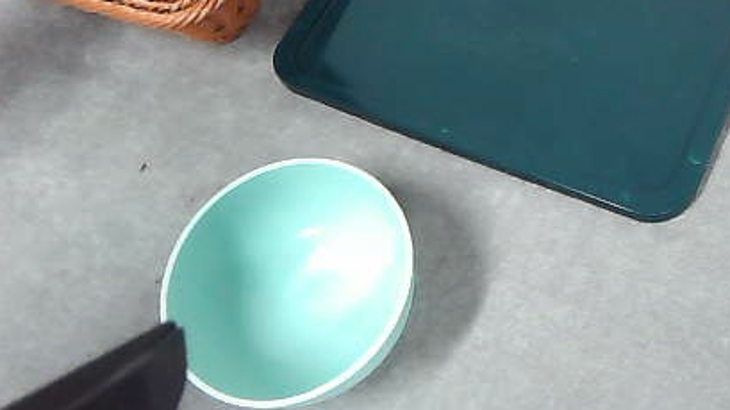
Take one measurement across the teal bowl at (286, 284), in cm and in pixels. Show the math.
Physical span: about 11.6 cm
Opposite edges: (287, 161), (287, 405)
Span in pixels = 405 - 161 = 244 px
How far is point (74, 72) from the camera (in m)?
0.530
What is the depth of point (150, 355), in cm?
11.2
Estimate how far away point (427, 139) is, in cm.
45.5
